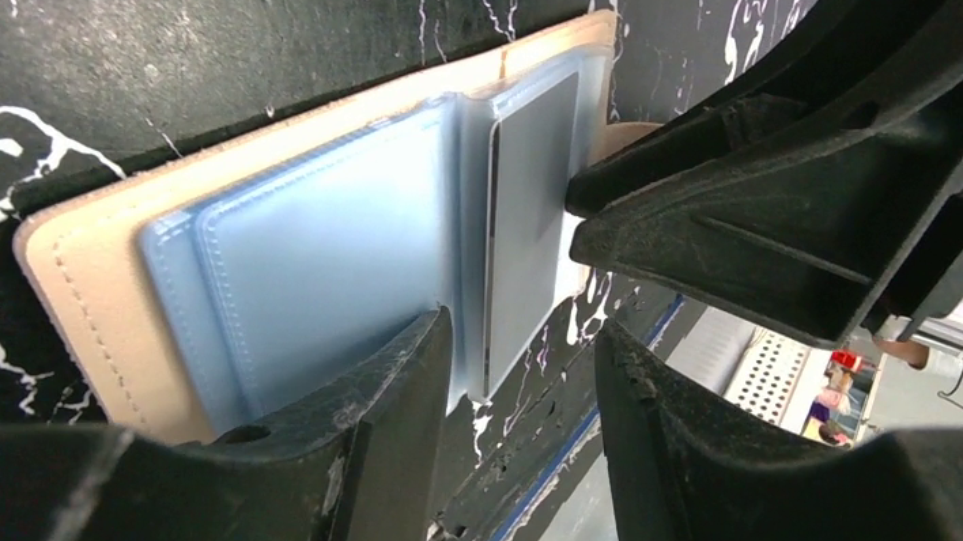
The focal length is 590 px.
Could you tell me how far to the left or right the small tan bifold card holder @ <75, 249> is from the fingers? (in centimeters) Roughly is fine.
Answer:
left by 6 cm
